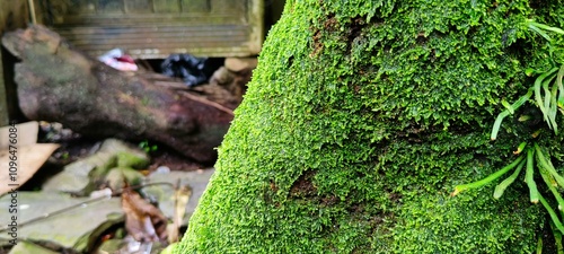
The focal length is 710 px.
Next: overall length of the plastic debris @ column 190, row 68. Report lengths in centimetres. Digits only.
21
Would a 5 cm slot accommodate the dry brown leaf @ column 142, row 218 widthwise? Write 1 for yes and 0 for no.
0
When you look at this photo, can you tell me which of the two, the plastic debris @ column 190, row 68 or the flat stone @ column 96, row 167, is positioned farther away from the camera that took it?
plastic debris
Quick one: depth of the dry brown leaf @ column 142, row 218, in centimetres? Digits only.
189
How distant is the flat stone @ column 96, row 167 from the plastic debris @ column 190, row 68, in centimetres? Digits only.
62
